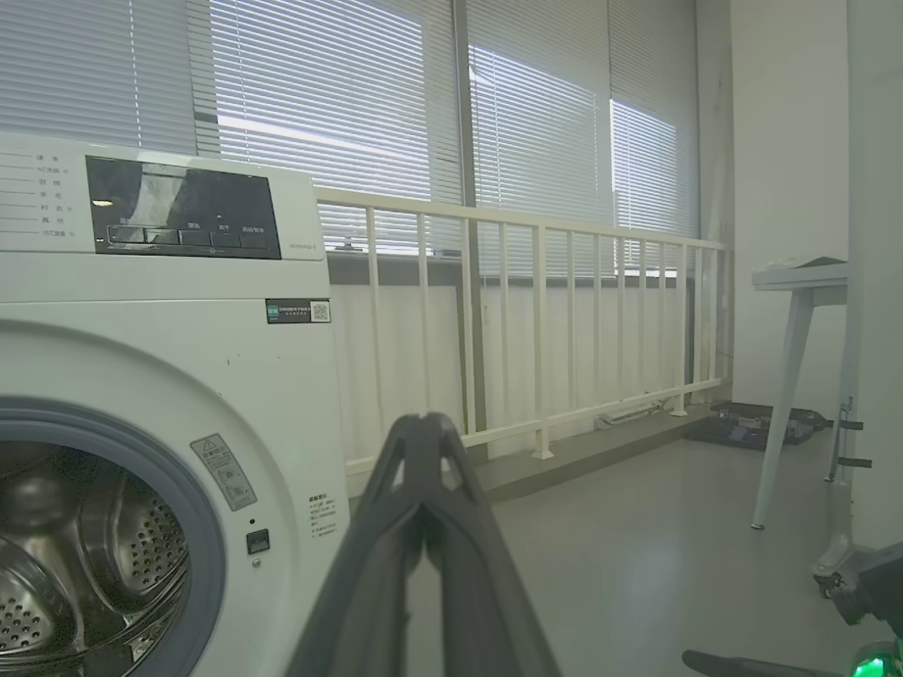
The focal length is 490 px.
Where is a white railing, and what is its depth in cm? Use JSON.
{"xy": [674, 346], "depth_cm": 206.6}
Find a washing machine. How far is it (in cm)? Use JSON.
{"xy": [80, 510], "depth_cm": 60.3}
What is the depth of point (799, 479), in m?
1.630
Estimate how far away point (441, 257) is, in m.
1.495
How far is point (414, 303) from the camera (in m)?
1.468
